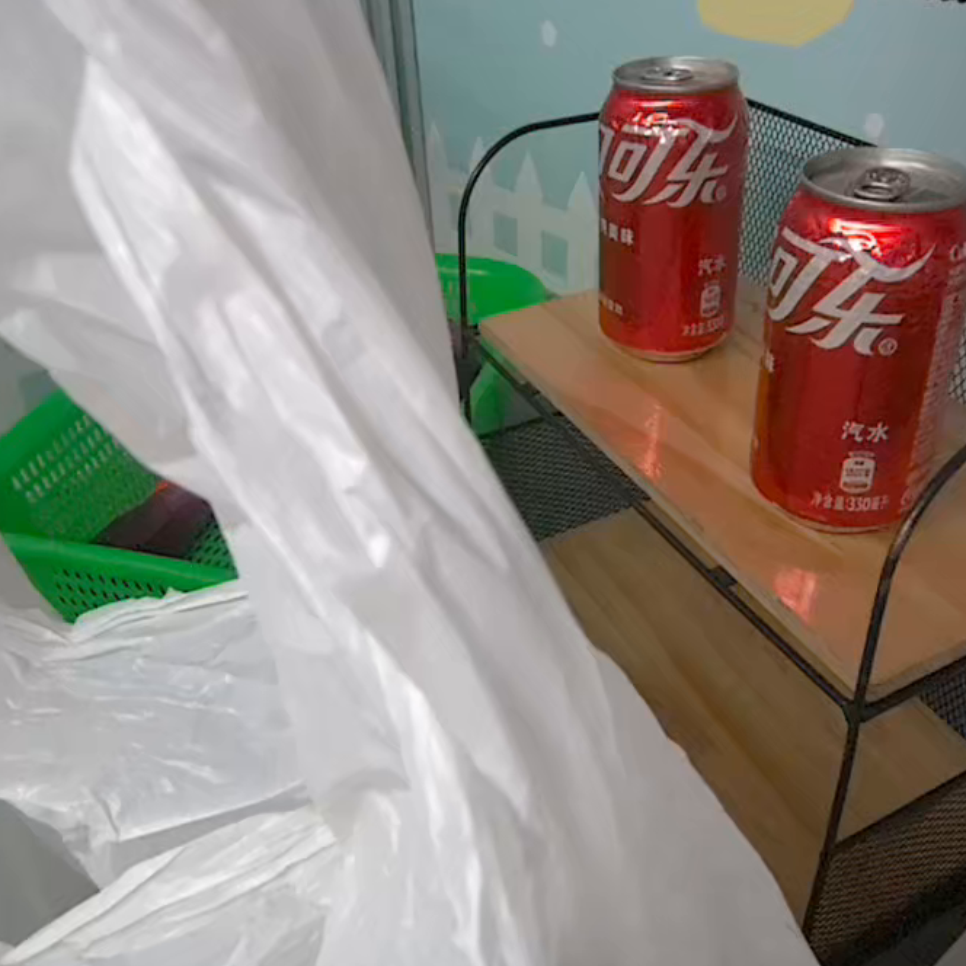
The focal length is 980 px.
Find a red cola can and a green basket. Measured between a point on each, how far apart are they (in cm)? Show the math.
Red cola can: at (877, 237), depth ~ 29.4 cm
Green basket: at (54, 479), depth ~ 58.5 cm
Offset in the image plane ~ 39.6 cm
Depth offset = 58.5 - 29.4 = 29.1 cm
Total distance = sqrt(offset in the image plane**2 + depth offset**2) = sqrt(39.6**2 + 29.1**2) = 49.1 cm
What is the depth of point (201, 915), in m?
0.158
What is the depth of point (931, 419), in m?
0.331
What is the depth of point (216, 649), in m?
0.185
